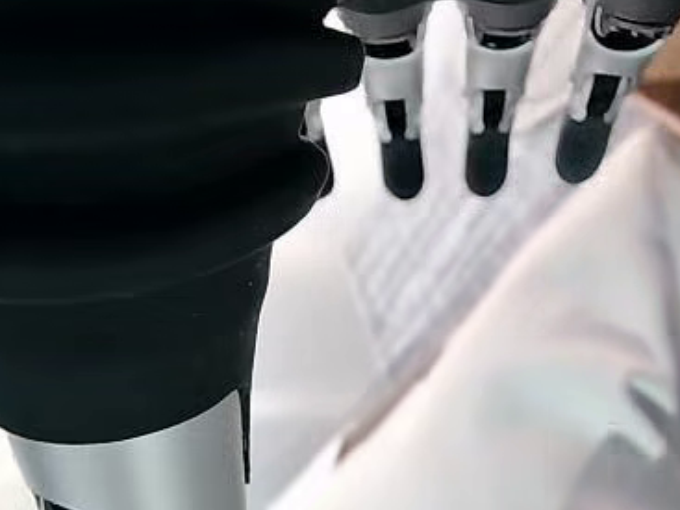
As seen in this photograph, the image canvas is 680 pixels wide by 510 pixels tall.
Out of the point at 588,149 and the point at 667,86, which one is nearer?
the point at 588,149

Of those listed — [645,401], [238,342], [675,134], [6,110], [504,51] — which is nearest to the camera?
[6,110]

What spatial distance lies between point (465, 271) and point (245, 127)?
1.024m

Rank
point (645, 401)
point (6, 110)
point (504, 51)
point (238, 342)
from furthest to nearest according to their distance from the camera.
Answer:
point (645, 401), point (504, 51), point (238, 342), point (6, 110)

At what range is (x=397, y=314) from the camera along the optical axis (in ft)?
4.131

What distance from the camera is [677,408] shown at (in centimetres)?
37.7

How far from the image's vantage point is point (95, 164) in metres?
0.057

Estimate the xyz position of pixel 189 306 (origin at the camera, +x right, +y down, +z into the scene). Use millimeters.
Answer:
(-16, 6, 67)

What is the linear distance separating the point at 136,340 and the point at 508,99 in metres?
0.122

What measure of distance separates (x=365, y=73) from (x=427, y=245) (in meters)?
1.059

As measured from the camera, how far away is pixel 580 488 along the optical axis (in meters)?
0.354

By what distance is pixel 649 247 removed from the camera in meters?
0.449

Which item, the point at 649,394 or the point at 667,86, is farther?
the point at 667,86

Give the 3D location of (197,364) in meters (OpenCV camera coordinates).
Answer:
(-0.016, 0.013, 0.070)

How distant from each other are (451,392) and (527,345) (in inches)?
2.78

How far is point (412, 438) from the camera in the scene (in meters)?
0.457

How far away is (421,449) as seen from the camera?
17.23 inches

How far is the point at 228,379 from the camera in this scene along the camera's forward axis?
0.244 ft

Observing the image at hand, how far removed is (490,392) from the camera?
1.366 feet

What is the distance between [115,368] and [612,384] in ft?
1.277

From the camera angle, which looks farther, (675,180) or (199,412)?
(675,180)

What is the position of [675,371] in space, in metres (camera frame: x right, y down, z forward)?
(0.242, 0.082, 0.389)
